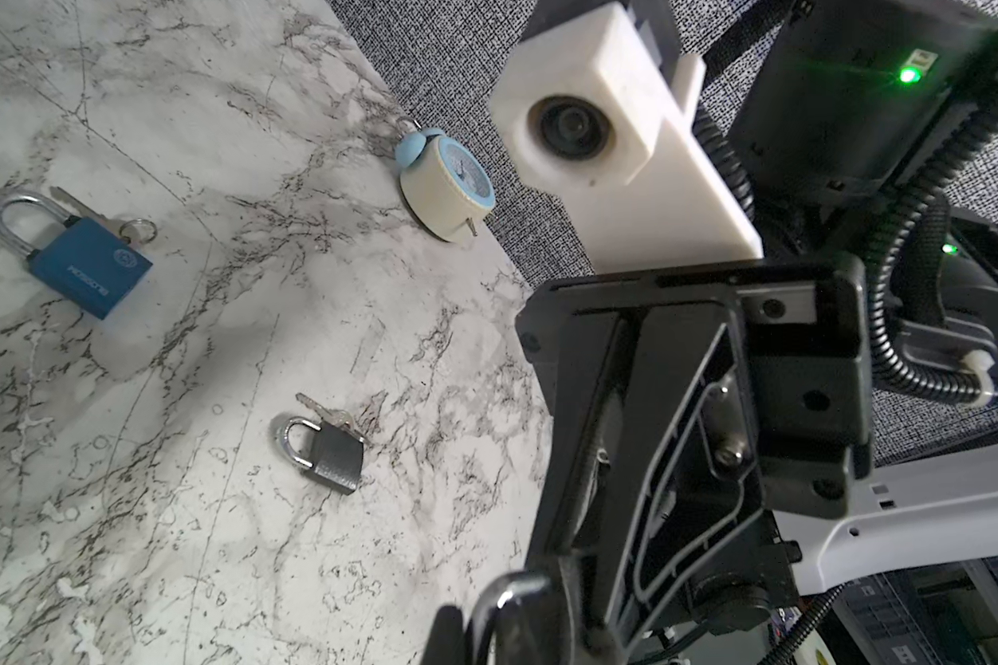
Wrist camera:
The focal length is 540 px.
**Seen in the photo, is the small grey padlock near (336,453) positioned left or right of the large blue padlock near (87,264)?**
right

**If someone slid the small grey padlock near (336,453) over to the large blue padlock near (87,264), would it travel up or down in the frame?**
up

